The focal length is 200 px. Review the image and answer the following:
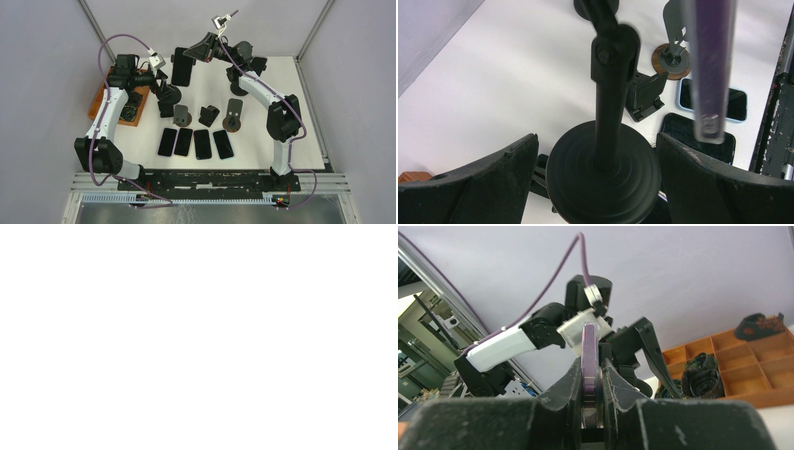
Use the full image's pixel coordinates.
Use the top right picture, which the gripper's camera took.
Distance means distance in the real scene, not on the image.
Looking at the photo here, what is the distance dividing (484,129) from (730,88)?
0.527 meters

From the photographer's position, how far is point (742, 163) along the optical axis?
0.404 metres

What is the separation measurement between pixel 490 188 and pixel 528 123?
13.35 inches

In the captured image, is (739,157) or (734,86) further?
(734,86)

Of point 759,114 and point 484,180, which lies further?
point 759,114

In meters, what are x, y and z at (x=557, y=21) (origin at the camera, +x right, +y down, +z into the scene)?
(-0.100, -0.219, 0.481)

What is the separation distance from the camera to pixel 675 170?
0.365 ft

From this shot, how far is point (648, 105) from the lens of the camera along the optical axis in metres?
0.410

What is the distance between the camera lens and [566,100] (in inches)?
16.73

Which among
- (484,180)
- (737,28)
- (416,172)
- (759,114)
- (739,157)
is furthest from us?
(737,28)

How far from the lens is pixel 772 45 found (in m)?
0.493

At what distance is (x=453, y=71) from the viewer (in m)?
0.432

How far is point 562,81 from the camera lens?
0.437 metres

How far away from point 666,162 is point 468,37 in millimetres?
517

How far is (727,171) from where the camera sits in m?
0.078

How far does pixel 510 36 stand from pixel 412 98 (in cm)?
23.6

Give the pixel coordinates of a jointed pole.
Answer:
(610,93)

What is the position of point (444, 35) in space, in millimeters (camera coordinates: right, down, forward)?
(-350, -174, 452)
